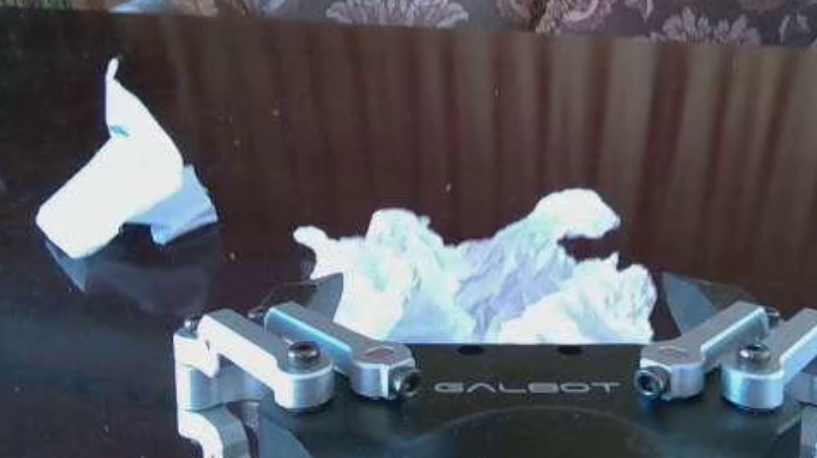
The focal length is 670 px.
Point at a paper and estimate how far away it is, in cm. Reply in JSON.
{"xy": [138, 179], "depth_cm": 27.0}
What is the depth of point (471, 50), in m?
0.483
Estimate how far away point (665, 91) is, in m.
0.418
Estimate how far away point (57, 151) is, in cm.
36.4
